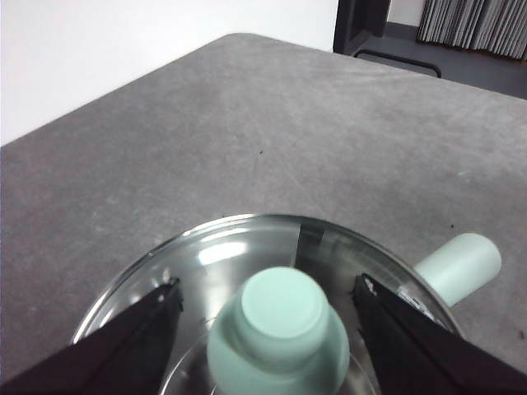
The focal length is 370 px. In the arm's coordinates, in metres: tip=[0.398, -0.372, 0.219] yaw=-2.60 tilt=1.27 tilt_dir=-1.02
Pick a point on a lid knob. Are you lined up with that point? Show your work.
Lid knob: pixel (279, 333)
Spot straight below the gripper: (272, 287)
Offset right in the image ~ 0.003 m
Offset up in the image ~ -0.017 m
Image right, in the arm's axes = (cos(yaw), sin(yaw)) = (cos(-2.60), sin(-2.60)) = (-0.857, -0.516)
Image up, in the arm's axes = (-sin(yaw), cos(yaw)) = (0.516, -0.857)
Move = offset right * image right + offset up * image up = 0.003 * (-0.857, -0.516) + (-0.017) * (0.516, -0.857) = (-0.011, 0.013) m
Target = tip + move = (0.398, -0.372) + (-0.011, 0.013) = (0.387, -0.359) m
Distance to move = sqrt((-0.011)**2 + 0.013**2) = 0.017 m
Lined up (within 0.02 m)? 0.017 < 0.02, so yes
